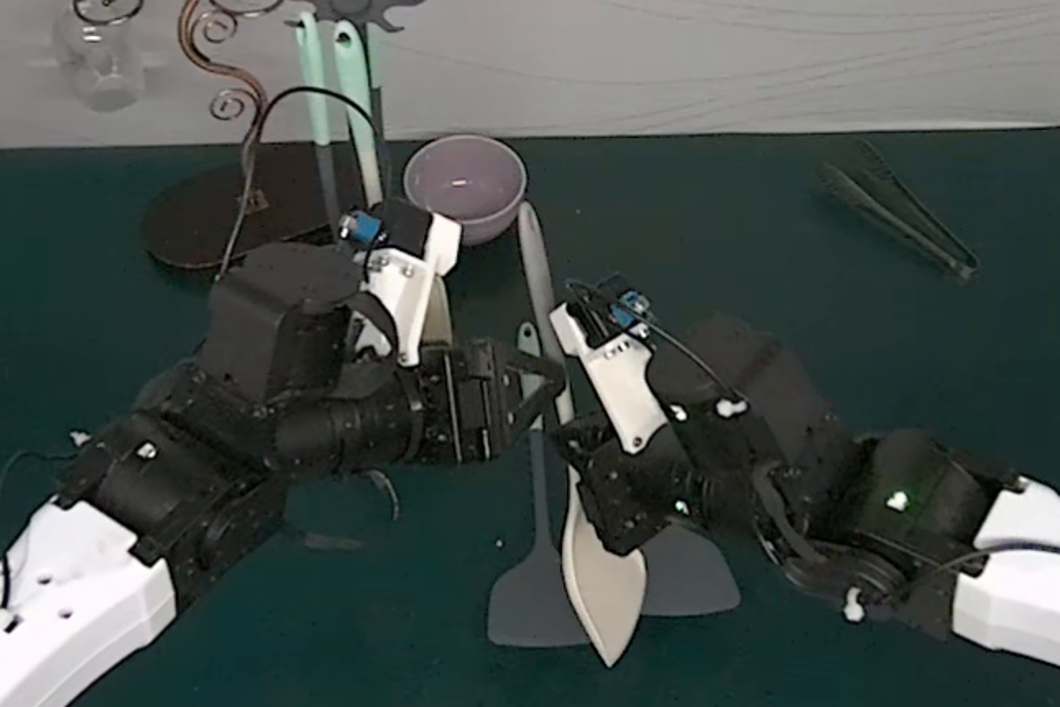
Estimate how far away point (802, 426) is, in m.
0.562
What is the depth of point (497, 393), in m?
0.655
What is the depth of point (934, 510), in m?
0.534
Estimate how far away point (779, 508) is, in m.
0.561
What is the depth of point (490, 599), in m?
0.901
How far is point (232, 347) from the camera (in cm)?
56.9
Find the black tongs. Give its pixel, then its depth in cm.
(934, 240), 115.9 cm
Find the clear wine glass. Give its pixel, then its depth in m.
(91, 53), 1.007 m
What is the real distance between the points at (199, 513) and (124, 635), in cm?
5.7
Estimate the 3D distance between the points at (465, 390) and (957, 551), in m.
0.255
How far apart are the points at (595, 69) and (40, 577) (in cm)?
84.3
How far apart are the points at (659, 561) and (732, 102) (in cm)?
47.9
